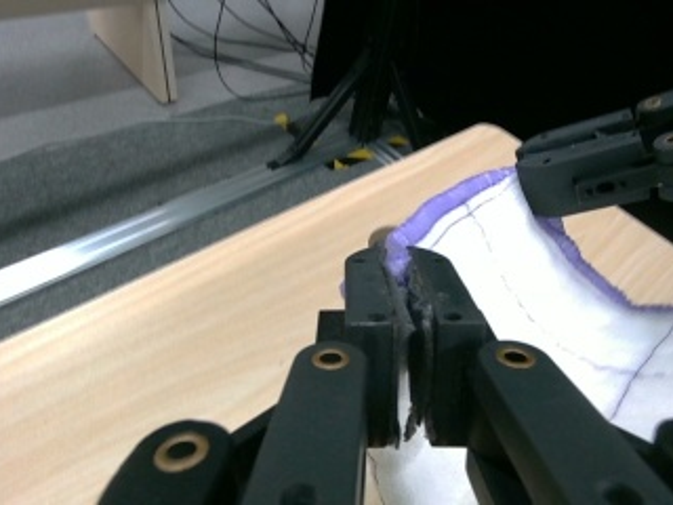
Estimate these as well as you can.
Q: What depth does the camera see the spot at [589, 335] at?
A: 155 millimetres
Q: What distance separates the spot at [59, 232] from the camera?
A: 1116 millimetres
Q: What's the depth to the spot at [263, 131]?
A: 1496 millimetres
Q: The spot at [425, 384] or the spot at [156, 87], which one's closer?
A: The spot at [425, 384]
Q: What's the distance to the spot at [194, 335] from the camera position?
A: 310 millimetres
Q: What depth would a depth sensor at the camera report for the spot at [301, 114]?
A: 1592 millimetres
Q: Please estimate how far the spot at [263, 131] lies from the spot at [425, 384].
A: 1499 millimetres
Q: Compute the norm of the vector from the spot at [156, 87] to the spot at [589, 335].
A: 1590 millimetres
